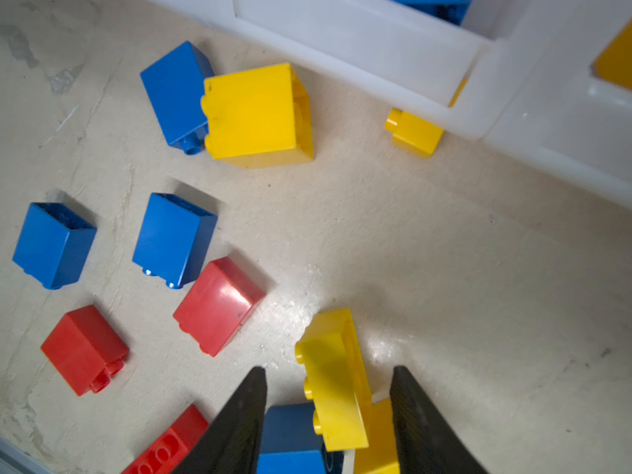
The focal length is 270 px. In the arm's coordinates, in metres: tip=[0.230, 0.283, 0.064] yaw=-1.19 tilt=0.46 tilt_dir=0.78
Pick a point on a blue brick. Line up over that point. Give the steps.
Blue brick: at (179, 226)
Where the gripper would land: (334, 358)
Error right in the picture ≈ -0.085 m
Error up in the picture ≈ 0.051 m
Picture right, in the arm's axes = (cos(yaw), sin(yaw)) = (cos(-1.19), sin(-1.19)) = (0.372, -0.928)
Picture up, in the arm's axes = (-sin(yaw), cos(yaw)) = (0.928, 0.372)
Move = error right × picture right + error up × picture up = -0.085 × (0.372, -0.928) + 0.051 × (0.928, 0.372) = (0.016, 0.098) m
Target = tip + move = (0.230, 0.283) + (0.016, 0.098) = (0.246, 0.381) m
Length of the move = √(0.016² + 0.098²) = 0.099 m
Lined up to begin with (within 0.02 m)? 0.099 ≥ 0.02, so no
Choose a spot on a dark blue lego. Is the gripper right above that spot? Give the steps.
Dark blue lego: at (55, 239)
Where the gripper would land: (334, 358)
Error right in the picture ≈ -0.167 m
Error up in the picture ≈ 0.044 m
Picture right, in the arm's axes = (cos(yaw), sin(yaw)) = (cos(-1.19), sin(-1.19)) = (0.372, -0.928)
Picture up, in the arm's axes = (-sin(yaw), cos(yaw)) = (0.928, 0.372)
Move = error right × picture right + error up × picture up = -0.167 × (0.372, -0.928) + 0.044 × (0.928, 0.372) = (-0.021, 0.171) m
Target = tip + move = (0.230, 0.283) + (-0.021, 0.171) = (0.209, 0.454) m
Length of the move = √((-0.021)² + 0.171²) = 0.172 m
Lined up (within 0.02 m)? 0.172 ≥ 0.02, so no
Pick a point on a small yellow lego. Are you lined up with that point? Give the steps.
Small yellow lego: at (255, 104)
Where the gripper would land: (334, 358)
Error right in the picture ≈ -0.032 m
Error up in the picture ≈ 0.099 m
Picture right, in the arm's axes = (cos(yaw), sin(yaw)) = (cos(-1.19), sin(-1.19)) = (0.372, -0.928)
Picture up, in the arm's axes = (-sin(yaw), cos(yaw)) = (0.928, 0.372)
Move = error right × picture right + error up × picture up = -0.032 × (0.372, -0.928) + 0.099 × (0.928, 0.372) = (0.080, 0.067) m
Target = tip + move = (0.230, 0.283) + (0.080, 0.067) = (0.310, 0.350) m
Length of the move = √(0.080² + 0.067²) = 0.104 m
Lined up (within 0.02 m)? 0.104 ≥ 0.02, so no
